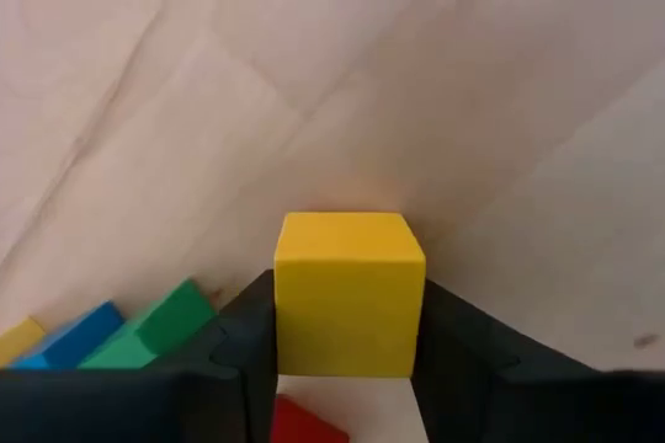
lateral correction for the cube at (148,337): left
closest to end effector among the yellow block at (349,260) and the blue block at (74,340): yellow block
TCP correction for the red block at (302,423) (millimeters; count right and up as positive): [-10, -44]
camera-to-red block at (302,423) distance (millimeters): 122
